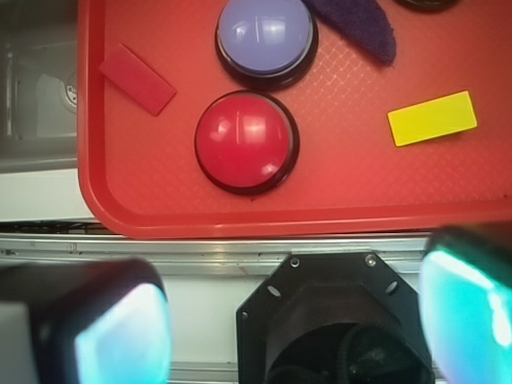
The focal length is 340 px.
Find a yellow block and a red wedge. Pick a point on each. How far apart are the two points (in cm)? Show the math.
Yellow block: at (432, 118), depth ≈ 28.6 cm
Red wedge: at (137, 78), depth ≈ 28.4 cm
Gap across the image ≈ 24.9 cm
Depth gap = 28.6 − 28.4 = 0.2 cm
Straight-line distance = √(gap across the image² + depth gap²) = √(24.9² + 0.2²) = 24.9 cm
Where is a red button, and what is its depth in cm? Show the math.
Location: (246, 138)
Edge pixels: (246, 93), (246, 194)
Size in pixels = 194 − 93 = 101 px
True size ≈ 8.0 cm
Depth = focal length × true size ÷ size in pixels = 340 × 8.0 ÷ 101 = 26.9 cm
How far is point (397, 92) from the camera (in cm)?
29.9
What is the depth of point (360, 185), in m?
0.295
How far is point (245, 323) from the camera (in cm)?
26.0
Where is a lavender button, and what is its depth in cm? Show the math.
Location: (264, 28)
Edge pixels: (218, 31), (312, 31)
Size in pixels = 312 − 218 = 94 px
True size ≈ 7.3 cm
Depth = focal length × true size ÷ size in pixels = 340 × 7.3 ÷ 94 = 26.4 cm
